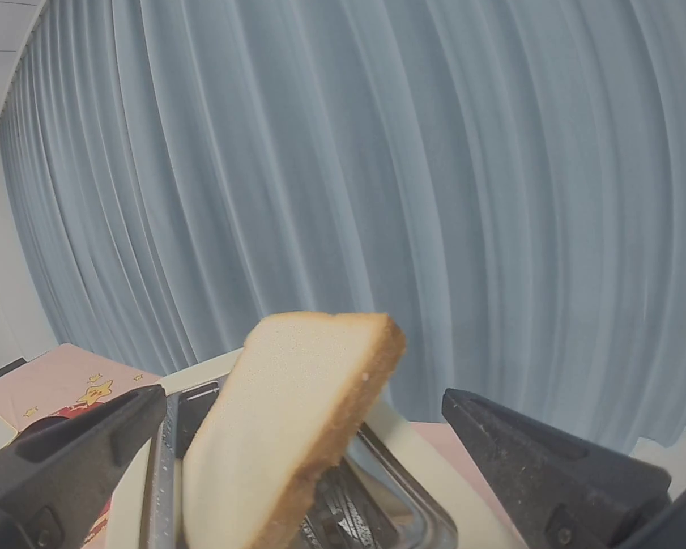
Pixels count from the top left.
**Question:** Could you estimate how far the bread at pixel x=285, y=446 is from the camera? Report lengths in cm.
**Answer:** 7.7 cm

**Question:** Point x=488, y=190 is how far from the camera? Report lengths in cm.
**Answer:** 63.1 cm

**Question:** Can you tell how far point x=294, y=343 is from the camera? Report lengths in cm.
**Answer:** 10.9 cm

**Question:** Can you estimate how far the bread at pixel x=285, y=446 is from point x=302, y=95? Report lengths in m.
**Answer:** 0.777 m

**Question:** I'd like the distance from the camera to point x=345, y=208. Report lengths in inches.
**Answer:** 28.6 in

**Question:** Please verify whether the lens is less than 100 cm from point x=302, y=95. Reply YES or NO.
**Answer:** YES

